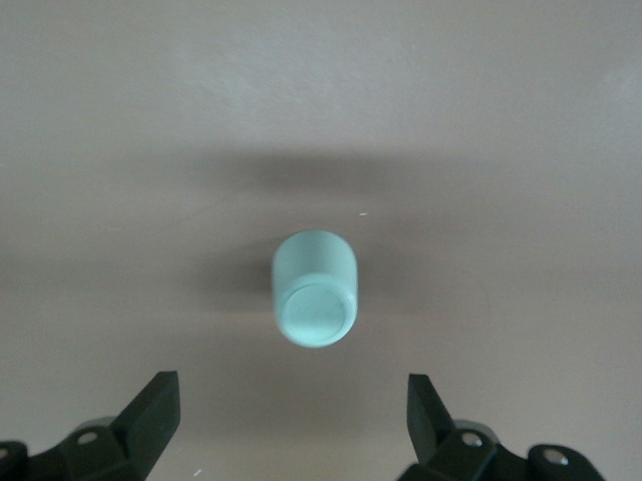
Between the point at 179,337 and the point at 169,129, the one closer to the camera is the point at 169,129.
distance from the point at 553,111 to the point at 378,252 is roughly 18.2 centimetres
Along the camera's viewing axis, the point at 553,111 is 31.3 centimetres out.
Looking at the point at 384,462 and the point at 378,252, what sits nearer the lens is the point at 378,252.
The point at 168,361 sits 36.3 centimetres from the camera.
